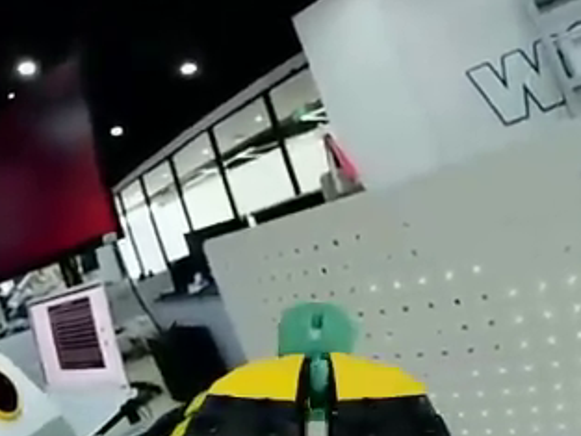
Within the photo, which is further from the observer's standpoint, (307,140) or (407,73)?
(307,140)

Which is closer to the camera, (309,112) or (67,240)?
(67,240)

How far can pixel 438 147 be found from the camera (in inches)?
98.39

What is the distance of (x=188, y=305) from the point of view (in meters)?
2.648

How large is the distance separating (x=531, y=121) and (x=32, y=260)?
264.4cm

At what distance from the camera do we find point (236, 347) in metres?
2.414

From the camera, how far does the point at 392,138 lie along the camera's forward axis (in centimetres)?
259.2

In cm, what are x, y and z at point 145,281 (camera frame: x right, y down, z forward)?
(-208.0, 94.0, 535.3)

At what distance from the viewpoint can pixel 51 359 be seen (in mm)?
797

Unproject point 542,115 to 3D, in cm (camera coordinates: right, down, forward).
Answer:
(162.0, -62.1, 208.3)

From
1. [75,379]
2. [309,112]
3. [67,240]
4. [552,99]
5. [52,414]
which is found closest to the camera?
[52,414]

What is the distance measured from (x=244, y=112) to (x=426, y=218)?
4.319m

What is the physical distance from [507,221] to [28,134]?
0.789m

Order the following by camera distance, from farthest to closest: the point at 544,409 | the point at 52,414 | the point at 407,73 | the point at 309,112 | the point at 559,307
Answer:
the point at 309,112 → the point at 407,73 → the point at 544,409 → the point at 559,307 → the point at 52,414

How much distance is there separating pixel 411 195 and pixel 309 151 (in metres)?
3.679

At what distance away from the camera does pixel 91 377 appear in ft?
2.421

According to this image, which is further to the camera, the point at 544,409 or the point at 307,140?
the point at 307,140

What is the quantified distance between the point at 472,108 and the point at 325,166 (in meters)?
1.722

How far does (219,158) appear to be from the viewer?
4802mm

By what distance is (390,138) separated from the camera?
260.0 centimetres

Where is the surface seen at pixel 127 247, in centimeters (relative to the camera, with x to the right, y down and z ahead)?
(-262.7, 52.4, 594.6)

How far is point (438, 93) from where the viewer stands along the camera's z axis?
2.498 metres

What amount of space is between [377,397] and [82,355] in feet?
2.826
